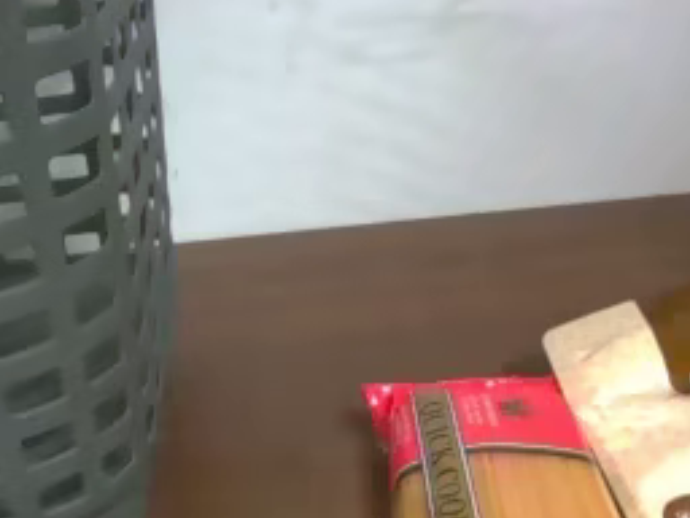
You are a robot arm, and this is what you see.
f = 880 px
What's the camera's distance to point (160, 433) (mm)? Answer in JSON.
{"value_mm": 418}
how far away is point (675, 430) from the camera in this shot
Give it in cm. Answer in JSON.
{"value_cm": 34.9}
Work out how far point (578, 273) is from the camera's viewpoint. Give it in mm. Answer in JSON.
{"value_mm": 539}
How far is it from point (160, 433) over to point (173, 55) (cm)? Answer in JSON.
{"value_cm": 27.3}
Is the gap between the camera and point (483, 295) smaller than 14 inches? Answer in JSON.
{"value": false}
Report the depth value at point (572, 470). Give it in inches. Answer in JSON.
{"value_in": 12.9}
